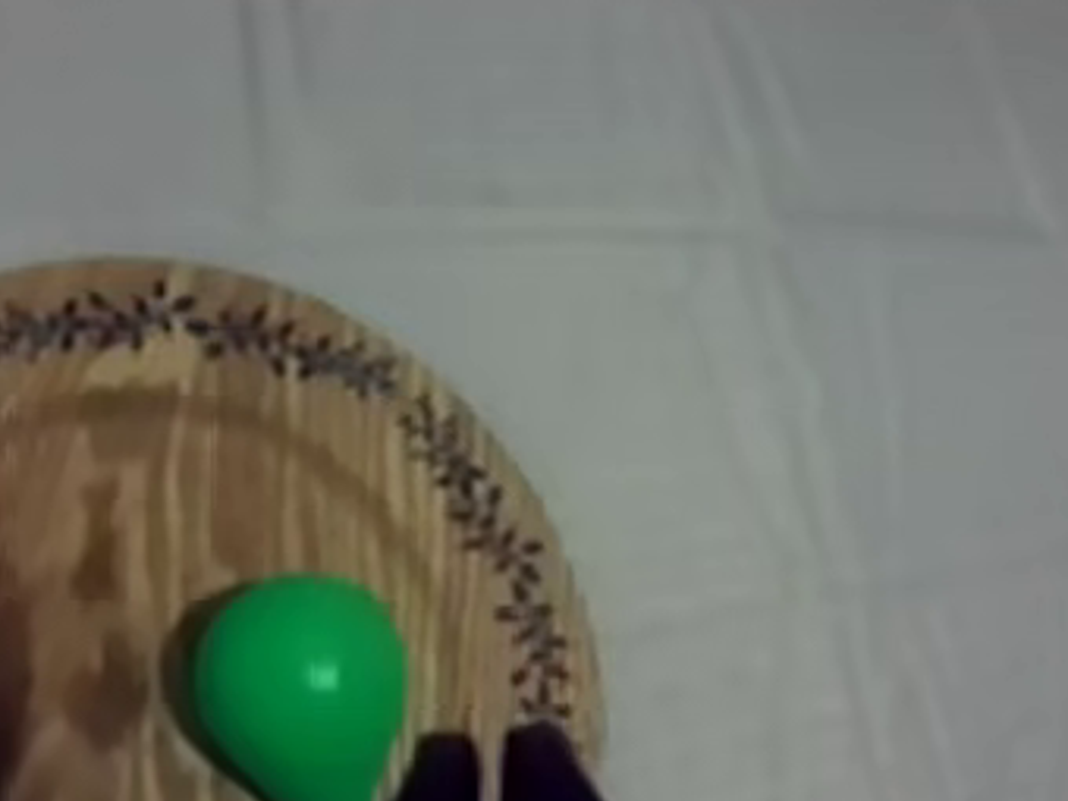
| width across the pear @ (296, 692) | 0.083 m |
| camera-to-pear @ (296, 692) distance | 0.394 m |
